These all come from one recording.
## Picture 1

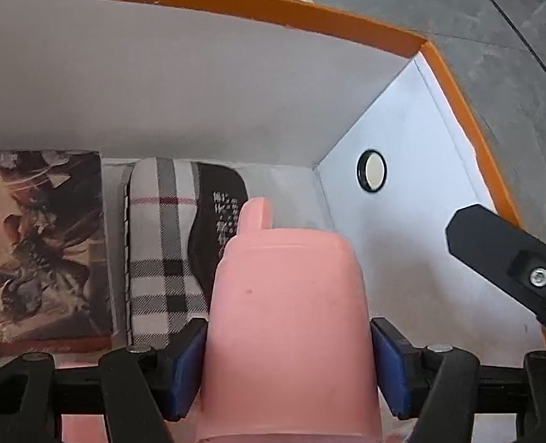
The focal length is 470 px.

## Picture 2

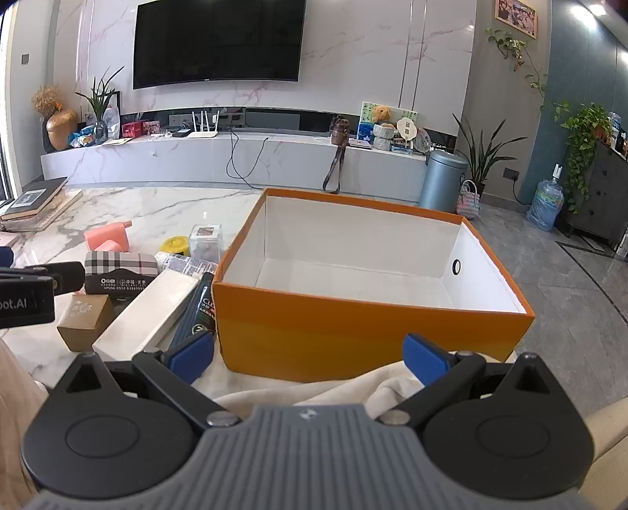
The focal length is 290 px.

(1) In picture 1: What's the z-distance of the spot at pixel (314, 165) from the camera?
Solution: 0.290 m or so.
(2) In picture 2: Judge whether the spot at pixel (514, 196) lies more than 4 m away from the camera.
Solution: Nope
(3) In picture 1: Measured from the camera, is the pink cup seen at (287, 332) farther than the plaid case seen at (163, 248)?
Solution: Nope
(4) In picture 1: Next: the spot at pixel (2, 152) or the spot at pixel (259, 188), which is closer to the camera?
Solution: The spot at pixel (2, 152) sits closer.
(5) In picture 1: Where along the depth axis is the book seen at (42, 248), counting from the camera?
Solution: Approximately 0.179 m.
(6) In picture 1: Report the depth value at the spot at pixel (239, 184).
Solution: It's about 0.240 m away.
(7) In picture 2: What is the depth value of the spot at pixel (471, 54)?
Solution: Roughly 1.481 m.
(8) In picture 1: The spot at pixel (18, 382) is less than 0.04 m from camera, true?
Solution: Nope
